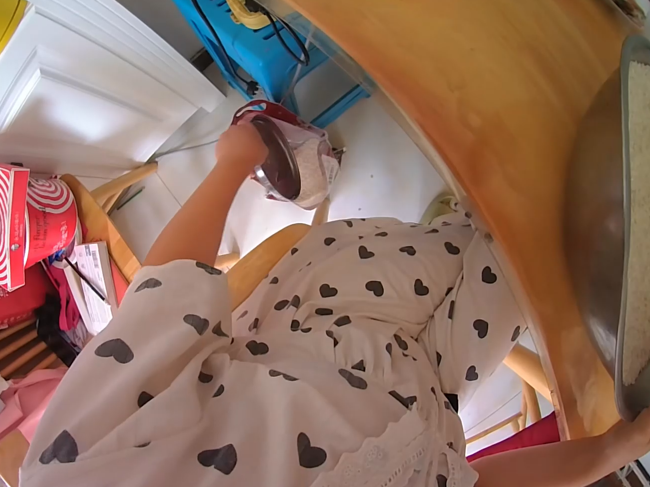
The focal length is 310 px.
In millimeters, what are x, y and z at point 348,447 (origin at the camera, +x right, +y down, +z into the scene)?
(21, 128, 165)

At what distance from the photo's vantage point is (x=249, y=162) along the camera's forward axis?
0.396 m

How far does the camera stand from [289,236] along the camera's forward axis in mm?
563

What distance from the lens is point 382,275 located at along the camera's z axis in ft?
1.311

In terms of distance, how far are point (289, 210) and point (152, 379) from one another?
32.40 inches

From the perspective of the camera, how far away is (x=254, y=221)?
3.099ft

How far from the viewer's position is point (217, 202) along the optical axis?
0.339 meters

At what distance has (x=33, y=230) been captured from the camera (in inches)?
14.01

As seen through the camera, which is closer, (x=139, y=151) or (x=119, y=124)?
(x=119, y=124)

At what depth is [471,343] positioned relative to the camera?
356 millimetres

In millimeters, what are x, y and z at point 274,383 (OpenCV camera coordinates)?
(-32, 95, 191)

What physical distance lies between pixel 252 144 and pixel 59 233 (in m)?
0.439

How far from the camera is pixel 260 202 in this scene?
94.4 centimetres

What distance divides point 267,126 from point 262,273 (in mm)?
284

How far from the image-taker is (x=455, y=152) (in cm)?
19.9

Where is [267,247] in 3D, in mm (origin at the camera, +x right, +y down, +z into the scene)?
(-104, 8, 547)

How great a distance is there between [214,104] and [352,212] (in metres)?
0.572

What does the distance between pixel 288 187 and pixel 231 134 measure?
0.597ft

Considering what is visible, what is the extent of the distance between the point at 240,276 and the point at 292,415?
411 mm
